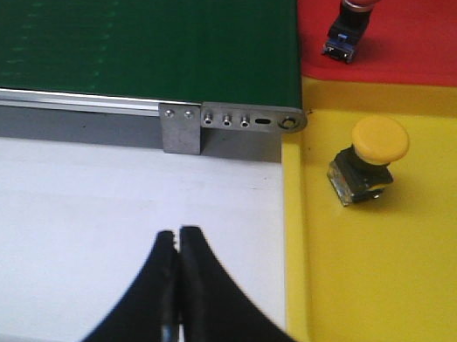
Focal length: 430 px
Input: Tell me if the yellow button would slide into a 1.8 cm opening without touching the sides. True or false?
Output: false
Input: I want to know how far the yellow button located at (380, 138) is from the yellow tray located at (372, 264). (Unit: cm) No need to be exact. Tell me briefly.
Output: Around 10 cm, point to point.
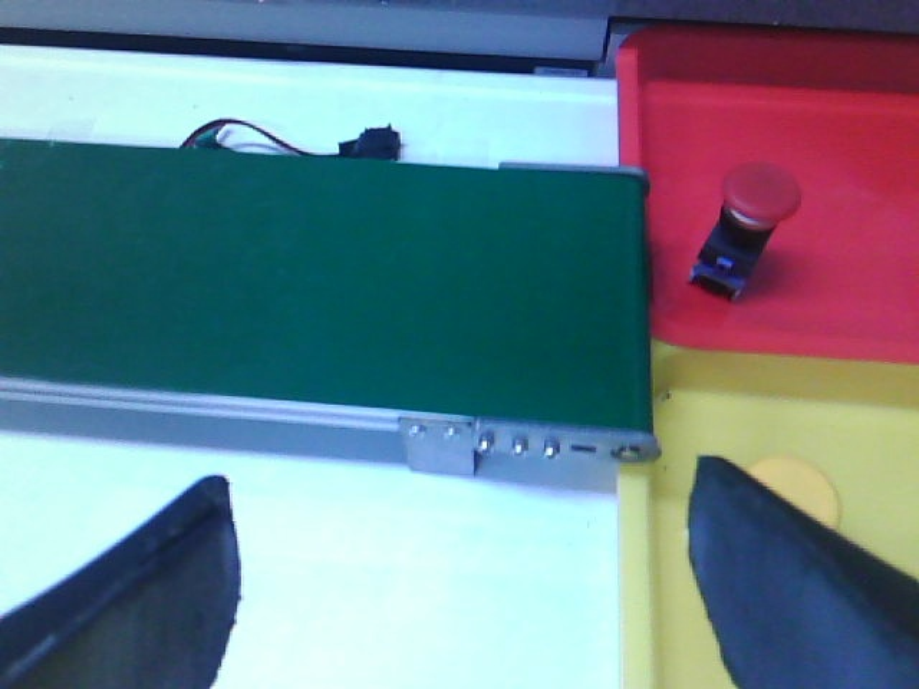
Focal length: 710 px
Input: Tell me if the red button would slide into a 2 cm opening without touching the sides. True or false?
Output: false
Input: I want to know how far the yellow tray located at (843, 416) is from the red tray located at (814, 104). (Unit: cm) No need to be exact. Tell me briefly.
Output: Around 24 cm, point to point.
